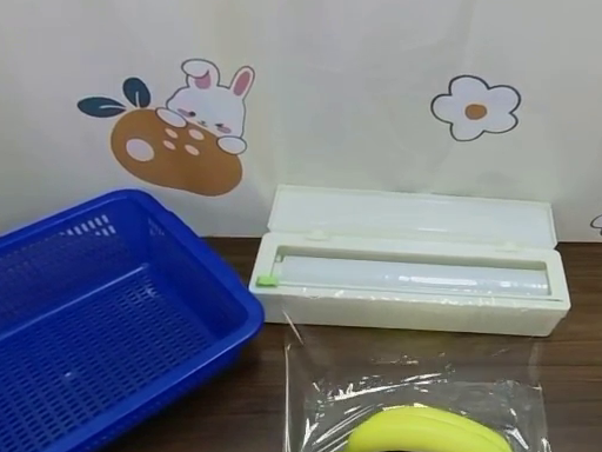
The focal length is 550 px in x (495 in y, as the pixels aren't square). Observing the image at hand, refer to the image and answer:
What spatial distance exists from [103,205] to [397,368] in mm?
373

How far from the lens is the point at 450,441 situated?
16.98 inches

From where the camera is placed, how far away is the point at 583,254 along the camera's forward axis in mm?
694

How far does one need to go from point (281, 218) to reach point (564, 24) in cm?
36.8

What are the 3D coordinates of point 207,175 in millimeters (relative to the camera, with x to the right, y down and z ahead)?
(-97, -60, 626)

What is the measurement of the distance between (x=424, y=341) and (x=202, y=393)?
239 mm

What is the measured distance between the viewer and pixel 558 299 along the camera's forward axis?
0.547 meters

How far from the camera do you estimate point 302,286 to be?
585 millimetres

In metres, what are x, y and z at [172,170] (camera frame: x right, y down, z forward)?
(-0.132, -0.065, 0.633)

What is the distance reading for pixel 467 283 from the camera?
57.4 cm

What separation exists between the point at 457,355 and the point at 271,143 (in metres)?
0.326

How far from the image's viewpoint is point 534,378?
0.552 meters

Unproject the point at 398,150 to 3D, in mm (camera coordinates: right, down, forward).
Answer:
(107, -92, 601)

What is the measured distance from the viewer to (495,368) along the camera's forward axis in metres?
0.563

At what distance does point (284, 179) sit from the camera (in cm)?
67.2

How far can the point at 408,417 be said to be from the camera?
0.466 m

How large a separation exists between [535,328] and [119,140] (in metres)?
0.486

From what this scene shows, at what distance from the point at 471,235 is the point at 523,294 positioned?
9.9 centimetres
